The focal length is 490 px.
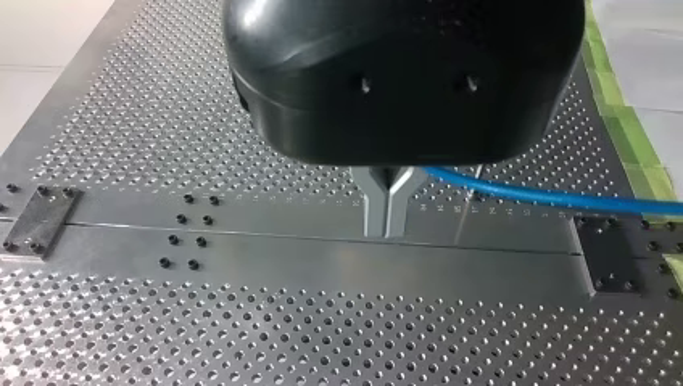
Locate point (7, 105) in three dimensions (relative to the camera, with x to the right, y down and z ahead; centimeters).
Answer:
(-47.9, -14.5, 69.0)

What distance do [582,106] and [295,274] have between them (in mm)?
479

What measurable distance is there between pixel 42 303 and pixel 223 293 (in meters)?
0.178

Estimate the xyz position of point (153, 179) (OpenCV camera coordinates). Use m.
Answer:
(-0.236, -0.035, 0.599)

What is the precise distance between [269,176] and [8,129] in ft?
1.206

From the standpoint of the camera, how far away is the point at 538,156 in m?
0.633

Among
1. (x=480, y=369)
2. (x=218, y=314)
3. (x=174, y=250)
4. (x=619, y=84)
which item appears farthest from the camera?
(x=619, y=84)

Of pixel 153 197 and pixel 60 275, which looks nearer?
pixel 60 275

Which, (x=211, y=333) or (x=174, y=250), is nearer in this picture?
(x=211, y=333)

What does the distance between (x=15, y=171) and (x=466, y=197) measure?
1.811 ft

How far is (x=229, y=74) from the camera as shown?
0.736 m

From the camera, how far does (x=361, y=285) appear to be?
1.664 feet

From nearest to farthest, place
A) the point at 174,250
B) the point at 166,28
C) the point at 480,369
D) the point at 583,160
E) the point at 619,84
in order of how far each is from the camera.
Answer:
the point at 480,369, the point at 174,250, the point at 583,160, the point at 619,84, the point at 166,28

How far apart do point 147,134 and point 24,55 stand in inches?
11.82

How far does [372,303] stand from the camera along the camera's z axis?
1.620ft

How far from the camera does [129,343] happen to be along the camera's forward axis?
0.463m

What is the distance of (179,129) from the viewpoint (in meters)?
0.657

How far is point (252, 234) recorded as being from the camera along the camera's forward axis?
0.548 metres

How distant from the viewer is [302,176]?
606mm

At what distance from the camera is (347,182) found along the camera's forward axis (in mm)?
599

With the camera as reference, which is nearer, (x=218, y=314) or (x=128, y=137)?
(x=218, y=314)

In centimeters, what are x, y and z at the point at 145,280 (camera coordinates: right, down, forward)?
(-20.8, 7.5, 50.8)

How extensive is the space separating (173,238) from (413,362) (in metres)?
0.289
